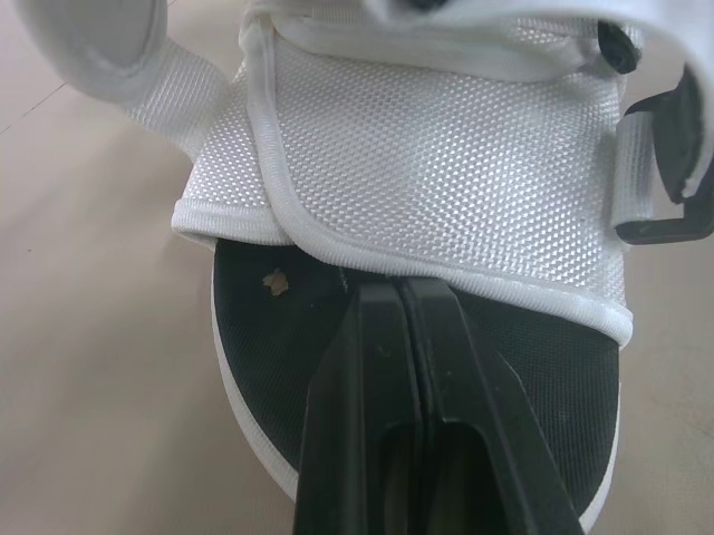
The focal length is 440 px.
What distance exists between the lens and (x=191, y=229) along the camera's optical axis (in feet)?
0.328

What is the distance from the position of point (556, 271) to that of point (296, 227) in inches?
2.14

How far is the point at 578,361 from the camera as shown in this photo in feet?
0.303

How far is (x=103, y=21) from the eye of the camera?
7.4cm

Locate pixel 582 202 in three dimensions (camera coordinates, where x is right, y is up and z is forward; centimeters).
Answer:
(4.8, 1.4, 9.4)

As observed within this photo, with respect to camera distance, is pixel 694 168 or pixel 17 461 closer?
pixel 694 168

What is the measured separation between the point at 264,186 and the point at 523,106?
0.059 meters

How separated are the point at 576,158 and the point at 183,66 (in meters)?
0.091

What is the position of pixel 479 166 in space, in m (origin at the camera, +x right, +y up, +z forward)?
(0.024, 0.020, 0.089)

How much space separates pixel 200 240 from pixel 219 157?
0.020 metres

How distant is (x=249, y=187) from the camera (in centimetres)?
9.9

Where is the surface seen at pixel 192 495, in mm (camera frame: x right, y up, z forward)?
(-37, -50, 95)

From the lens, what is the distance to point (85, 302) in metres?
0.132

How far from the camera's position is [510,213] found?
0.092m

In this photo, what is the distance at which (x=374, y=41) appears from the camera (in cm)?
9.4

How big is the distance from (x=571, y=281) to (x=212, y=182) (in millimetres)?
81

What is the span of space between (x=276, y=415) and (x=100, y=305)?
0.077 m

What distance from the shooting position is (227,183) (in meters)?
0.099

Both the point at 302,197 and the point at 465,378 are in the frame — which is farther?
the point at 302,197

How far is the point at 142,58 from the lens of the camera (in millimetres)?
90
